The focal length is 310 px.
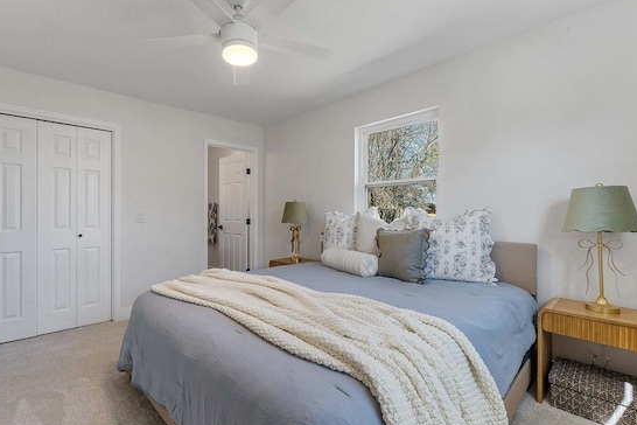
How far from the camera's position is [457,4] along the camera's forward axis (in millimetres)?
2031

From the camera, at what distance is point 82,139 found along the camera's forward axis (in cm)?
317

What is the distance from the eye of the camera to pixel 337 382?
934mm

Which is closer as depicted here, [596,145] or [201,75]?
[596,145]

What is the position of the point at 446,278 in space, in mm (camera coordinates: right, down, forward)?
(949, 496, 2356)

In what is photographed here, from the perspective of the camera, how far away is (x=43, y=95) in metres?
2.92

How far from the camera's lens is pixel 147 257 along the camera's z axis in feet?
11.8

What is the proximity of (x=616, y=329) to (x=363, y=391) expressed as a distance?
1.68m

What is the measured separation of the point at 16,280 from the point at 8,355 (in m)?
0.69

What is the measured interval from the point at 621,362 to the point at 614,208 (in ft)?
3.35

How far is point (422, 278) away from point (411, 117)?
1653mm

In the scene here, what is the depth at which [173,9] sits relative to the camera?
2.00 meters

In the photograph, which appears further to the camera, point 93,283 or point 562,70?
point 93,283

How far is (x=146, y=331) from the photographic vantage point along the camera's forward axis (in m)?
1.67

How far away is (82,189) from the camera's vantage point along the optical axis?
3.16 metres

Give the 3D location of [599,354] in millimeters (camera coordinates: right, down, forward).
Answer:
(1831, 931, 2094)

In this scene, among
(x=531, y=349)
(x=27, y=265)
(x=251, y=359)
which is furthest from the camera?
(x=27, y=265)

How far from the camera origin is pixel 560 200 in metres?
2.25

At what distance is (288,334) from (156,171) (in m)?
3.22

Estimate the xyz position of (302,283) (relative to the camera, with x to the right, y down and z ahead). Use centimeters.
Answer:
(-12, 50, 219)

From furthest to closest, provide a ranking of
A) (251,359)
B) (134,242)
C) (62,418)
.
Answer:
(134,242), (62,418), (251,359)

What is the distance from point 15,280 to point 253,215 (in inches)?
107

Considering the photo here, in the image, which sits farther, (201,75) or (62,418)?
(201,75)
